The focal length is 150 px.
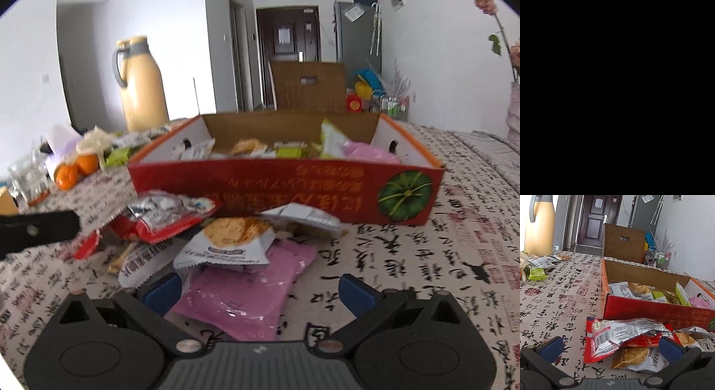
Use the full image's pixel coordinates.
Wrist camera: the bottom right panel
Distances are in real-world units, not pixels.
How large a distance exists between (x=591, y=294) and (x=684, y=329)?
24.4 centimetres

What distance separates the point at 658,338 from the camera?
202mm

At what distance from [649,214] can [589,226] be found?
2.313 metres

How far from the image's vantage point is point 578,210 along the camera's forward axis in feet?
12.740

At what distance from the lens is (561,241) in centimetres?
313.8

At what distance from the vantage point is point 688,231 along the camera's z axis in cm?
169.7

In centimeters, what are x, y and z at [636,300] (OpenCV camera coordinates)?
(3.2, 1.4, 25.8)

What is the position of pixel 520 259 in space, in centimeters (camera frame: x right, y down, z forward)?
(-28.9, -10.4, 37.4)

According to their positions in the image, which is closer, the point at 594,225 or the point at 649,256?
the point at 649,256

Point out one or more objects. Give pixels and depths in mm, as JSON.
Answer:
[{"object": "calligraphy-print cloth", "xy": [536, 311], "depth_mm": 275}, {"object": "crumpled red packet", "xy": [622, 337], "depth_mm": 193}, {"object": "shallow red cardboard box", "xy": [663, 310], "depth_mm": 275}, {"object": "tall cream thermos", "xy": [540, 225], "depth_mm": 528}]

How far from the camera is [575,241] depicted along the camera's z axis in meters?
4.406

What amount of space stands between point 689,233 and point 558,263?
1748 millimetres

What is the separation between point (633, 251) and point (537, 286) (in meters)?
1.085

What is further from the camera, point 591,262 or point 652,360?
point 591,262

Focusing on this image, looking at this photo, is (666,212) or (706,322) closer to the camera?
(706,322)

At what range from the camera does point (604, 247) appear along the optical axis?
121.1 centimetres

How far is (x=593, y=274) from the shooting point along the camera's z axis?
512mm

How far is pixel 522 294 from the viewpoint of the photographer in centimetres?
31.4
